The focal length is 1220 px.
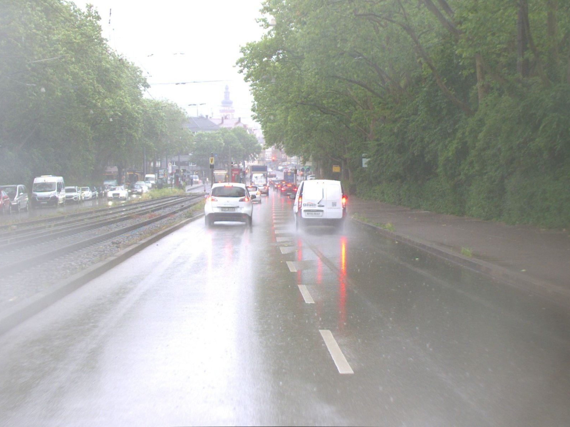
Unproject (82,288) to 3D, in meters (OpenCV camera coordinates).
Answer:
(-2.87, 1.05, 17.29)

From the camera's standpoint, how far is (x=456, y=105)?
52967mm

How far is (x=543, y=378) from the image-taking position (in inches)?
387

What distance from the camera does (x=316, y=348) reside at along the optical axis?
11269 millimetres

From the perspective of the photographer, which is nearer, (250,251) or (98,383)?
(98,383)

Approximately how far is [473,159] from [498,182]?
14.9 ft

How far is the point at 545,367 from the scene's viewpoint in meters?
10.5

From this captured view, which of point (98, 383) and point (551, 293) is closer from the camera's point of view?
point (98, 383)

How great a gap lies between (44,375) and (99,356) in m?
0.96

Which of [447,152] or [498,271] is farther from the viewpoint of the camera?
[447,152]

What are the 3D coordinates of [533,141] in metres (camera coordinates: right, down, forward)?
(7.80, -2.25, 38.45)

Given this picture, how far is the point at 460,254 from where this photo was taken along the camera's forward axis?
2582cm

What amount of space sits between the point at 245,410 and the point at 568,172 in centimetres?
2814

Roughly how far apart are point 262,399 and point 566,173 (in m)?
27.8

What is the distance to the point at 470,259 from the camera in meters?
24.4

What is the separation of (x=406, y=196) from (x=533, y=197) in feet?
131

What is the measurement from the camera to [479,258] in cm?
2373

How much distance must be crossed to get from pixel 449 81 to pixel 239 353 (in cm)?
4848

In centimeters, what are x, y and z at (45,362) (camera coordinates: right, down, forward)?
(-206, 127, 1047)

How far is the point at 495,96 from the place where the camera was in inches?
1887

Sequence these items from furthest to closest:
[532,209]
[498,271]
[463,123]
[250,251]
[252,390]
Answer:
1. [463,123]
2. [250,251]
3. [532,209]
4. [498,271]
5. [252,390]

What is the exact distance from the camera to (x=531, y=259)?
21993mm

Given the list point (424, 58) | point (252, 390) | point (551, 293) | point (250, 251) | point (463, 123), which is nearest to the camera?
point (252, 390)
